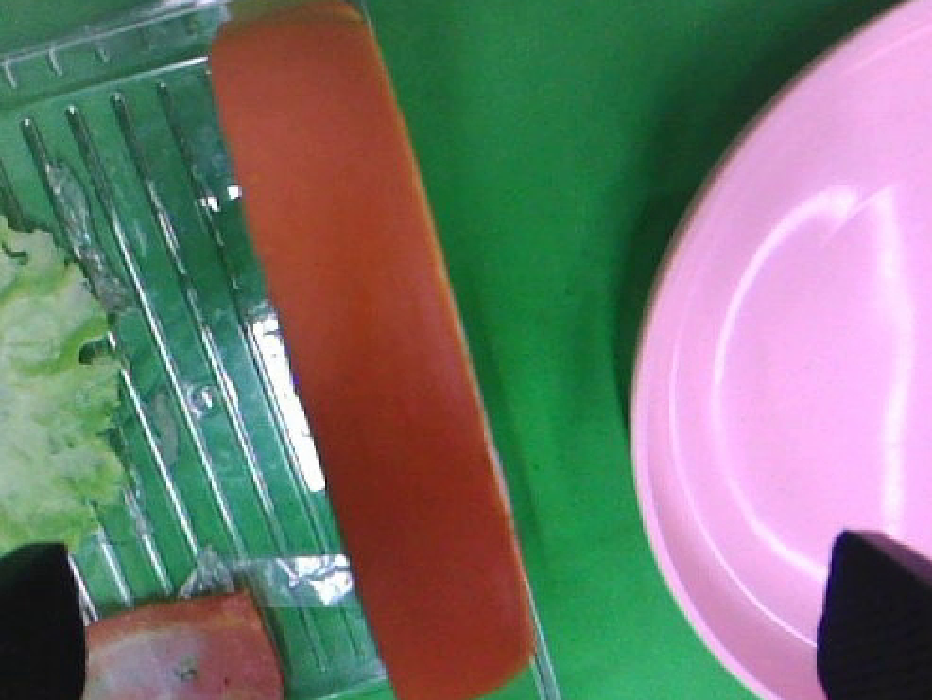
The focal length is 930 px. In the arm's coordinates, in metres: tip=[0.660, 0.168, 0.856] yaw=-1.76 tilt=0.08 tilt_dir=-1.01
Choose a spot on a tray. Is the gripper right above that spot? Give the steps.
Tray: pixel (48, 91)
Where the gripper would land: (449, 603)
Error right in the picture ~ -0.085 m
Error up in the picture ~ 0.057 m
Picture right, in the arm's axes = (cos(yaw), sin(yaw)) = (cos(-1.76), sin(-1.76)) = (-0.188, -0.982)
Picture up, in the arm's axes = (-sin(yaw), cos(yaw)) = (0.982, -0.188)
Move = error right * picture right + error up * picture up = -0.085 * (-0.188, -0.982) + 0.057 * (0.982, -0.188) = (0.072, 0.073) m
Goal = tip + move = (0.660, 0.168) + (0.072, 0.073) = (0.732, 0.241) m
Length of the move = sqrt(0.072**2 + 0.073**2) = 0.103 m
Lined up (within 0.02 m)? 0.103 >= 0.02, so no
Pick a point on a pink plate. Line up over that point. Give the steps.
Pink plate: pixel (851, 347)
Where the gripper would land: (449, 603)
Error right in the picture ~ 0.112 m
Error up in the picture ~ -0.002 m
Picture right, in the arm's axes = (cos(yaw), sin(yaw)) = (cos(-1.76), sin(-1.76)) = (-0.188, -0.982)
Picture up, in the arm's axes = (-sin(yaw), cos(yaw)) = (0.982, -0.188)
Move = error right * picture right + error up * picture up = 0.112 * (-0.188, -0.982) + (-0.002) * (0.982, -0.188) = (-0.023, -0.110) m
Goal = tip + move = (0.660, 0.168) + (-0.023, -0.110) = (0.637, 0.058) m
Length of the move = sqrt((-0.023)**2 + (-0.110)**2) = 0.112 m
Lined up before moving (within 0.02 m)? 0.112 >= 0.02, so no
